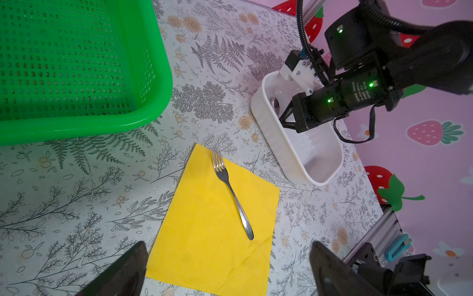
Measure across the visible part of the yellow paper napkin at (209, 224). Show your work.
Real size ≈ 20.0 cm
Endpoints: (168, 208), (271, 248)
Size in pixels = √((271 - 168)² + (248 - 208)²) = 110 px
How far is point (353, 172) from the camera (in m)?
0.517
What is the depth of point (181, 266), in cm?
24.1
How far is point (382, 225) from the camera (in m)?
0.510
